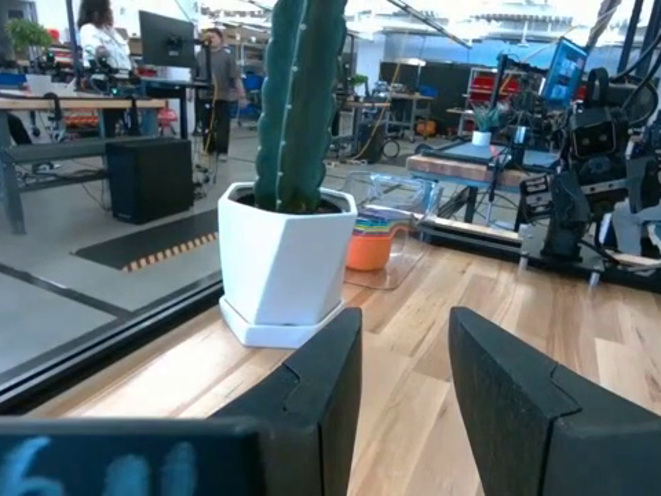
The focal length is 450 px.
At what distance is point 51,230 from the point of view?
128.65 inches

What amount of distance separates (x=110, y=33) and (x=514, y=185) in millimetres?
3520

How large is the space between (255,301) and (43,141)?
383.7 cm

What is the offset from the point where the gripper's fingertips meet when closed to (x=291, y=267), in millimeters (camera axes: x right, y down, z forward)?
(-55, -2, 303)

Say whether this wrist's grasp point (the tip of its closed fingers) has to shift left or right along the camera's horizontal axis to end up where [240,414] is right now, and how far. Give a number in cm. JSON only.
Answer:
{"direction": "left", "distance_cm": 3.2}

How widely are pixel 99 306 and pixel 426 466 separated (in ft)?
7.646

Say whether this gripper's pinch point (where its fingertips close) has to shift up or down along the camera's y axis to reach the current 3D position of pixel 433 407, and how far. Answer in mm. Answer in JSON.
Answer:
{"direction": "down", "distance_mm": 115}

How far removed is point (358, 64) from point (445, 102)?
108.8 cm

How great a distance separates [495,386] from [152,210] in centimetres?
374.9

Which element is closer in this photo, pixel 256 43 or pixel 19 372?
pixel 19 372

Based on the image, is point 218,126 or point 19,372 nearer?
point 19,372

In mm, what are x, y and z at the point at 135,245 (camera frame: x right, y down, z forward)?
(-1282, -13, 3074)

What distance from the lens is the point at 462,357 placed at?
0.091 m

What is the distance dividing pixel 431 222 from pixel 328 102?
474 millimetres

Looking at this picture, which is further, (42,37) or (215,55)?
(215,55)

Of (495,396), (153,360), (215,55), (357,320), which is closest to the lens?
(495,396)

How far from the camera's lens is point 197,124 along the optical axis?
187.92 inches

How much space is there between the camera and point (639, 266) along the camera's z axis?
65.2cm

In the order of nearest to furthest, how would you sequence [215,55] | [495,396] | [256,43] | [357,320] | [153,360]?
[495,396], [357,320], [153,360], [215,55], [256,43]

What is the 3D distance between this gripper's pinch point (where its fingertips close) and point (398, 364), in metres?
0.337

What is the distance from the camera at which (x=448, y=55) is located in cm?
463.9

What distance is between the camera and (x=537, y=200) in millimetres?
562

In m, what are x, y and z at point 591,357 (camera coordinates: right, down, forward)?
(0.280, 0.117, 0.452)

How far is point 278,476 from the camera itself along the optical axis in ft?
0.134

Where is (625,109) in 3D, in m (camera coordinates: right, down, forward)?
(0.361, -0.170, 0.512)

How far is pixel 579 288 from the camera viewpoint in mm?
622

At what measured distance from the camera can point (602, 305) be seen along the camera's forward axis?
57.5 centimetres
